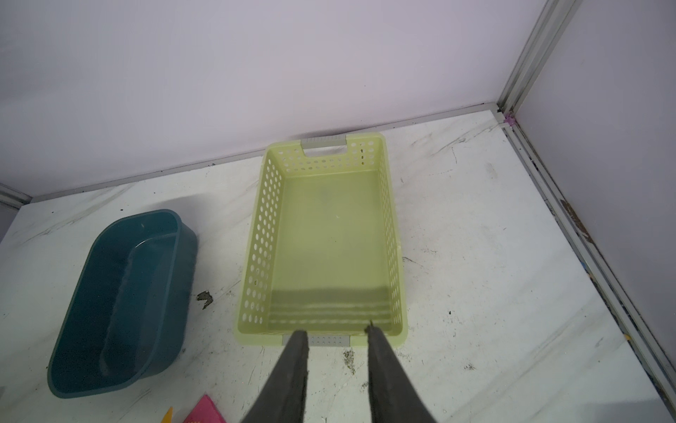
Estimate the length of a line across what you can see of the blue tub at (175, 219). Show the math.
Physical size ~ 18.0 cm
Edges: (75, 289), (185, 328)
Size in pixels = sqrt((185 - 75)**2 + (328 - 289)**2) = 117 px
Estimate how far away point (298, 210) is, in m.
0.444
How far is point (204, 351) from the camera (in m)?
0.363
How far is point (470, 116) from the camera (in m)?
0.487
